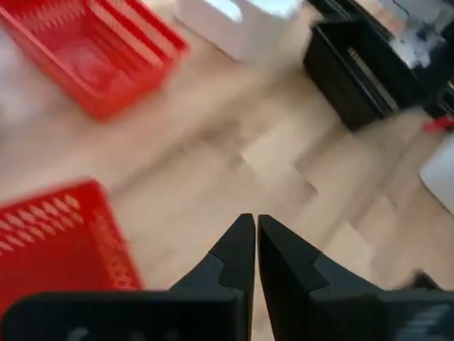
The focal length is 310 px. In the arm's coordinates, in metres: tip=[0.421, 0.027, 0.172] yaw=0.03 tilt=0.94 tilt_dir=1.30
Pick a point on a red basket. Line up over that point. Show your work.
Red basket: pixel (18, 251)
Spot straight below the gripper: (163, 295)
Error right in the image ≈ -0.107 m
Error up in the image ≈ 0.024 m
Image right, in the arm's axes = (cos(yaw), sin(yaw)) = (cos(0.03), sin(0.03)) = (1.000, 0.030)
Image up, in the arm's axes = (-sin(yaw), cos(yaw)) = (-0.030, 1.000)
Move = error right × image right + error up × image up = -0.107 × (1.000, 0.030) + 0.024 × (-0.030, 1.000) = (-0.108, 0.021) m
New position = tip + move = (0.421, 0.027) + (-0.108, 0.021) = (0.313, 0.048) m
Distance to move = √((-0.108)² + 0.021²) = 0.110 m
Lined up before moving (within 0.02 m)? 0.110 ≥ 0.02, so no
